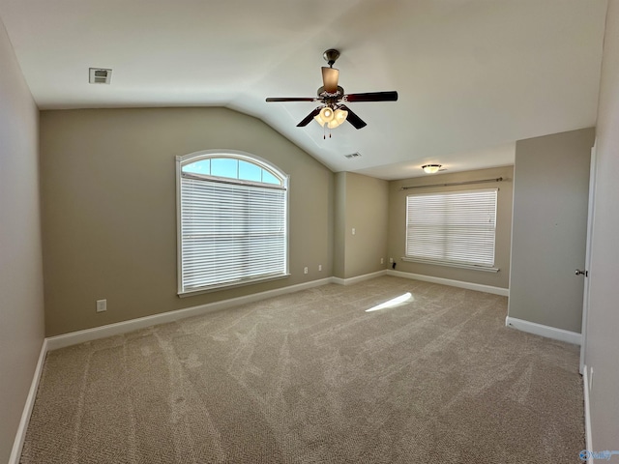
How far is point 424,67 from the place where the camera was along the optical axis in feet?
8.86

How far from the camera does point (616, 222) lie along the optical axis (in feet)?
3.88

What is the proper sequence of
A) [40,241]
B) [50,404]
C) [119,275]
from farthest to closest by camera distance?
1. [119,275]
2. [40,241]
3. [50,404]

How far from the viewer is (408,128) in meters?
3.72

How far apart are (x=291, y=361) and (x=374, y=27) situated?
10.4 ft

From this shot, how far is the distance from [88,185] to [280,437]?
127 inches

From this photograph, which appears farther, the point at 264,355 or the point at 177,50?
the point at 264,355

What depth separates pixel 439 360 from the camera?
2670mm

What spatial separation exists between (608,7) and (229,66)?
2.92 m

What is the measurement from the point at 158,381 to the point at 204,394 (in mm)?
493

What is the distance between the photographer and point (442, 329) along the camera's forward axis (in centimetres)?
341

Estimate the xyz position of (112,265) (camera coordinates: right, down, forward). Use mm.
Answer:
(-2340, 397, 3166)

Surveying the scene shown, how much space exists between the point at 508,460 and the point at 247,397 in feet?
5.69

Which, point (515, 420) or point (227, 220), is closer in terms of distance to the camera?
point (515, 420)

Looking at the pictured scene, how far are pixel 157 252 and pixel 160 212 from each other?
0.53 m

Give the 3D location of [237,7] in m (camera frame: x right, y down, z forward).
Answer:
(-0.48, -1.49, 1.77)

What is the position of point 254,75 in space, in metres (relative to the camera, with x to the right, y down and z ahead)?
(-0.62, -1.77, 3.02)

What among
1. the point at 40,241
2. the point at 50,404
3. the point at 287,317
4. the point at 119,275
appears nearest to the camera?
the point at 50,404

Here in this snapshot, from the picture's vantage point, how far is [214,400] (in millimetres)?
2051

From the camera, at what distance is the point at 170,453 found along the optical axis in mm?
1580

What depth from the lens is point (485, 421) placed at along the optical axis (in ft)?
6.08

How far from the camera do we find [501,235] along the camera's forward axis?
197 inches

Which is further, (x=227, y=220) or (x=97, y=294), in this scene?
(x=227, y=220)
